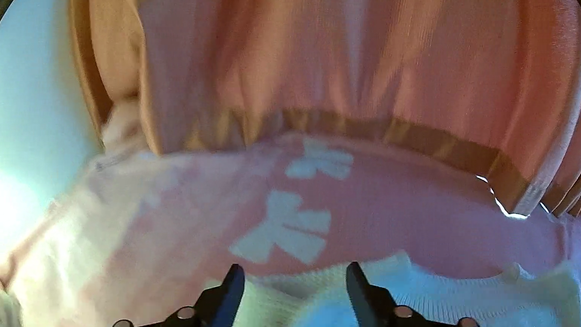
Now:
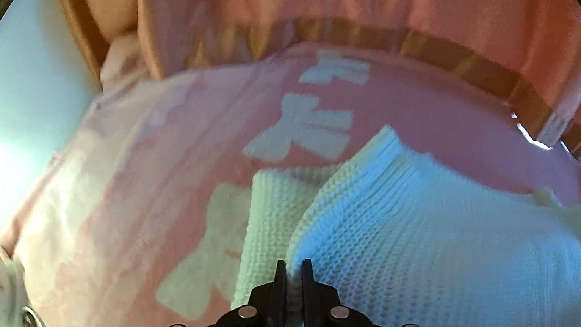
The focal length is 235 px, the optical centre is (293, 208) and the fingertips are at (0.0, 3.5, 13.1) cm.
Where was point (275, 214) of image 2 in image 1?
[258, 325]
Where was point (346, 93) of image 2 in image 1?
[326, 190]
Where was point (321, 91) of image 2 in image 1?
[303, 189]
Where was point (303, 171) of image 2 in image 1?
[282, 280]
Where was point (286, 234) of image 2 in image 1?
out of view
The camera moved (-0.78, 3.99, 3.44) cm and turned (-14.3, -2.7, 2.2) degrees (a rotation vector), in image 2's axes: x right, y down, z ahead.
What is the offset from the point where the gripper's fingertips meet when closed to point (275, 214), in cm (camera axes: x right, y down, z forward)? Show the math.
In image 1: (258, 325)
Lens distortion: too large to triangulate
Estimated depth ≈ 15.1 cm
Right of the camera = (x - centre x) · depth / focal length = (275 - 293) · 15.1 / 235 = -1.2 cm
Down from the camera = (y - centre y) · depth / focal length = (214 - 208) · 15.1 / 235 = 0.4 cm
Offset = (right, down, depth) - fingertips = (-1.2, 0.4, 15.1) - (0.0, 3.5, 13.1) = (-1.2, -3.1, 2.0) cm
Between the fingers? no
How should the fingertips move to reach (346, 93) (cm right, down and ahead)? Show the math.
In image 1: (326, 190)
Lens distortion: too large to triangulate
Estimated depth ≈ 25.7 cm
Right of the camera ≈ 6.4 cm
Down from the camera ≈ -14.1 cm
Offset = (right, down, depth) - fingertips = (6.4, -14.1, 25.7) - (0.0, 3.5, 13.1) = (6.4, -17.6, 12.6) cm
Between the fingers? no
